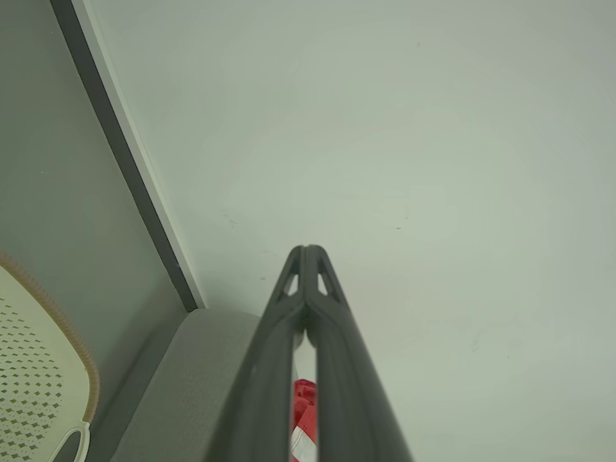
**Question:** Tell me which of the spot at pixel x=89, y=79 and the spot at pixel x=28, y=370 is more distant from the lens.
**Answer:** spot at pixel x=89, y=79

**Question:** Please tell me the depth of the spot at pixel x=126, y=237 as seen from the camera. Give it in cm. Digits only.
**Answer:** 69.5

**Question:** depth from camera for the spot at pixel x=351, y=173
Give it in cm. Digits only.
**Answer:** 61.0

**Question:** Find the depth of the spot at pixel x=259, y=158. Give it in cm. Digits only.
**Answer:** 62.6

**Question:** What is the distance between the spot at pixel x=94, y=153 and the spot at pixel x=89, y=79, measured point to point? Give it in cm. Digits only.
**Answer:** 14.2

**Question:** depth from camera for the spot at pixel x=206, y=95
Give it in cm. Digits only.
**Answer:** 57.2

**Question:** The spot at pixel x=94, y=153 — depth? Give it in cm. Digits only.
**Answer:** 62.7

